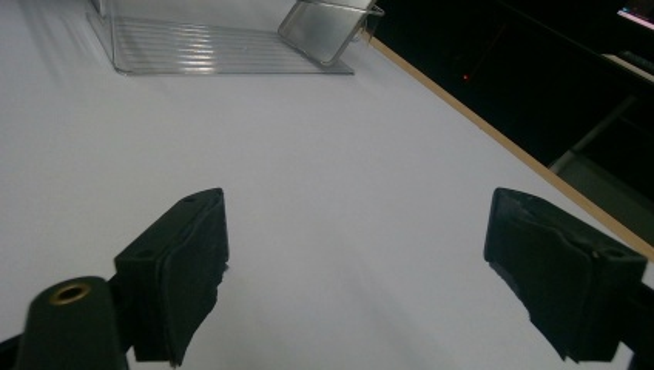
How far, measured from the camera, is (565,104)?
4.614 feet

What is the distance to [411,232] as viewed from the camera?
23.0cm

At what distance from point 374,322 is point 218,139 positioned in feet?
0.50

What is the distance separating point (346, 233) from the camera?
208 mm

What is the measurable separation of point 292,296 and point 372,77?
12.41 inches

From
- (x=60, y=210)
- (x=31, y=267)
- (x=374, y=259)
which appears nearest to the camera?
(x=31, y=267)

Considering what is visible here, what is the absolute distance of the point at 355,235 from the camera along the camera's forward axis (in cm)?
21.0

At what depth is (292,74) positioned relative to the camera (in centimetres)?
34.0

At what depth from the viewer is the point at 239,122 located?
253 millimetres

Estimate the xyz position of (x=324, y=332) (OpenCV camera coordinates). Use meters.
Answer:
(-0.001, 0.069, 0.157)

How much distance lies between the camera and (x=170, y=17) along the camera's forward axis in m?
0.34

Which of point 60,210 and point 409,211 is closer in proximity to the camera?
point 60,210

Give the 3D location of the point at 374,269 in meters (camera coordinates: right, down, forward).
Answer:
(0.028, 0.049, 0.195)

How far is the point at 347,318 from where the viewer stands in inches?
6.56

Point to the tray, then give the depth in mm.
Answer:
(215, 47), 323 mm

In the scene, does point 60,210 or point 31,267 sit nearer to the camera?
point 31,267

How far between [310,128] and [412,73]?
12.71 inches

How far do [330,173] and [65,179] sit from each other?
15.6 centimetres
